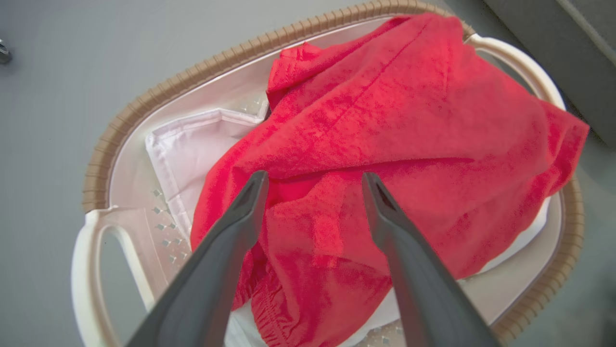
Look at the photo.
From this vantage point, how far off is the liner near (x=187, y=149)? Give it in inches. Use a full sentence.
The depth of the liner near (x=187, y=149) is 7.1 inches.

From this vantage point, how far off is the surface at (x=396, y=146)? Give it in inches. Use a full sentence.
The depth of the surface at (x=396, y=146) is 5.0 inches.

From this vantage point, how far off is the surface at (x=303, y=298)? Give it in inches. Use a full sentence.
The depth of the surface at (x=303, y=298) is 5.7 inches.

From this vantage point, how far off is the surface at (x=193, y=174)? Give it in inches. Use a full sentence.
The depth of the surface at (x=193, y=174) is 7.6 inches.

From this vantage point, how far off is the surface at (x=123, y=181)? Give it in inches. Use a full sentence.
The depth of the surface at (x=123, y=181) is 5.8 inches.

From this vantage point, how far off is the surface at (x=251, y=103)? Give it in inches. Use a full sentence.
The depth of the surface at (x=251, y=103) is 7.9 inches.

